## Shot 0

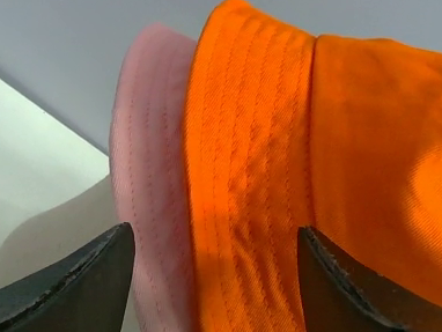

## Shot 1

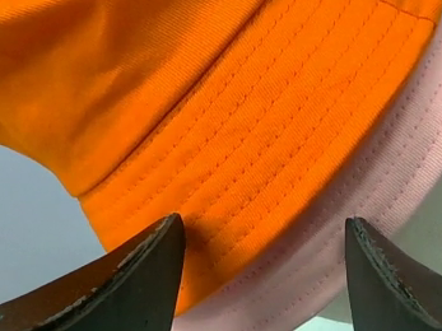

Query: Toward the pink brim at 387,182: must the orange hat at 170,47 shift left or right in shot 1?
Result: Right.
